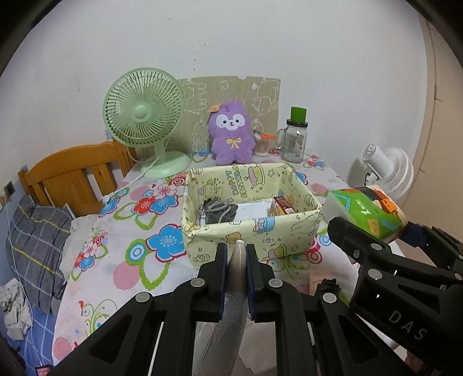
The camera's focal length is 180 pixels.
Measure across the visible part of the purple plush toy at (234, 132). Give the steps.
Physical size ≈ 12.2 cm
Opposite edges: (212, 136), (250, 130)
Size in the image = √((250 − 212)² + (136 − 130)²) = 38 px
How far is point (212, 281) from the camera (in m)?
0.080
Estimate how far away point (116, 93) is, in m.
0.299
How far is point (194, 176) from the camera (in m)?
0.323
